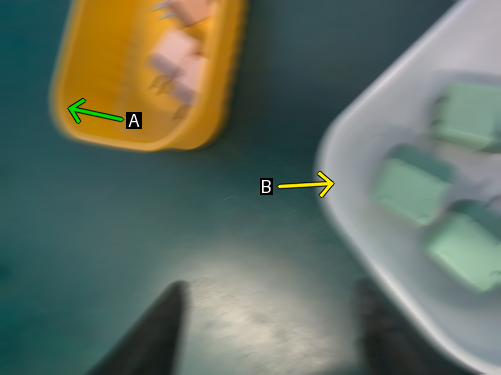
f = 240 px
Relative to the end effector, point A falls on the left.
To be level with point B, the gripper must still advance 0.076 m.
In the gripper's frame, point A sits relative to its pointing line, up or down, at 0.028 m up.
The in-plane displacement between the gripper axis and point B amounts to 0.038 m right and 0.006 m up.
